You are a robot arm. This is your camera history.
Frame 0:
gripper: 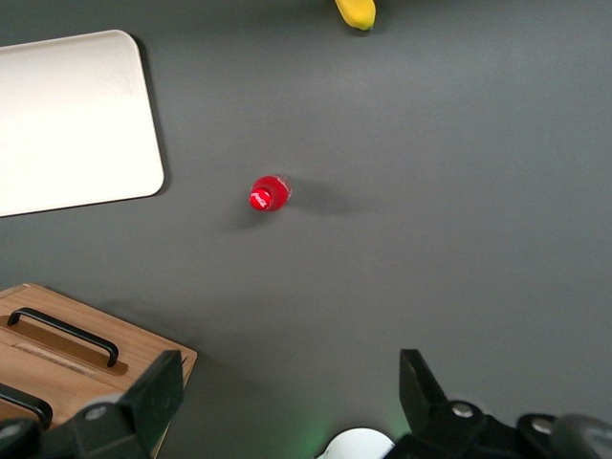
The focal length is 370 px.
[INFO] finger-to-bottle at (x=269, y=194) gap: 33 cm
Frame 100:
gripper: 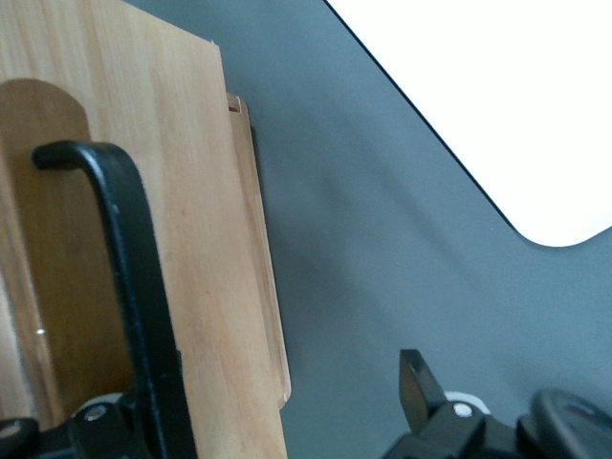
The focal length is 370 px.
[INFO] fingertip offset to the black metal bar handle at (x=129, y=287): 4 cm left, 4 cm up, 5 cm back
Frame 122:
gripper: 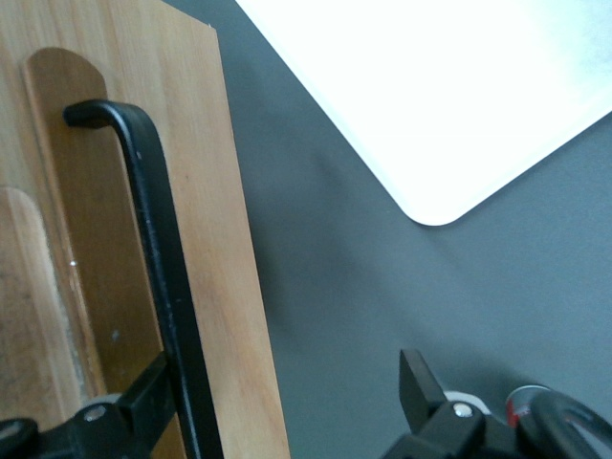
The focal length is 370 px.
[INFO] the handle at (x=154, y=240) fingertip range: 7 cm
